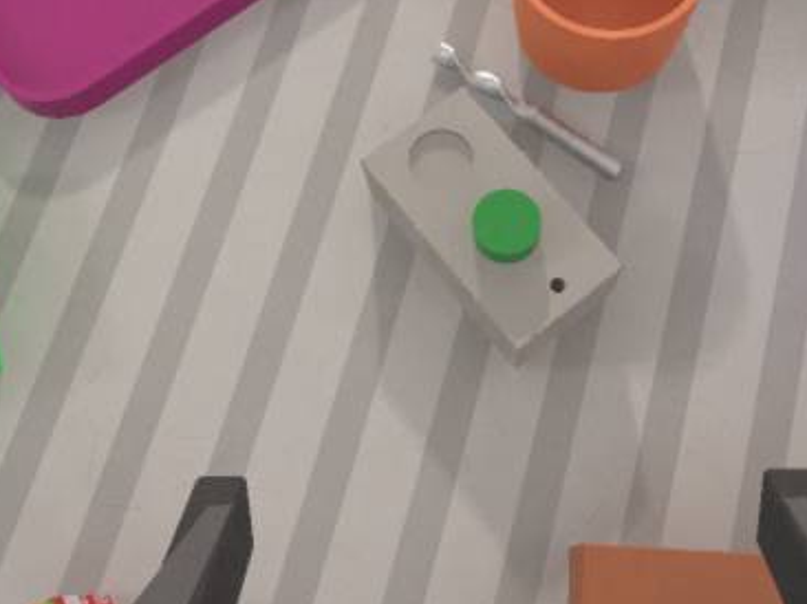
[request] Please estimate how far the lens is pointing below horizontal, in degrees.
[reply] 75
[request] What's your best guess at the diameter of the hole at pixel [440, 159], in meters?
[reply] 0.025
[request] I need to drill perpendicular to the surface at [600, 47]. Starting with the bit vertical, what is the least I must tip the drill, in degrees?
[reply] 89
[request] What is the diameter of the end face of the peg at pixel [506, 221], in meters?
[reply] 0.025
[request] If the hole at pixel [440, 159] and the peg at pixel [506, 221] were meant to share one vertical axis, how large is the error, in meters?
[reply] 0.038
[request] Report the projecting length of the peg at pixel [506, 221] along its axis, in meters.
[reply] 0.012
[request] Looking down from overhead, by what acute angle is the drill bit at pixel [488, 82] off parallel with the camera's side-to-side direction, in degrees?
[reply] 39
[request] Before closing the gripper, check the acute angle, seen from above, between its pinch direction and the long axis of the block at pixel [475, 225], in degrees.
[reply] 53
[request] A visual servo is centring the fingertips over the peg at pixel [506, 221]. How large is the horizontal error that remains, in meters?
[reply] 0.109
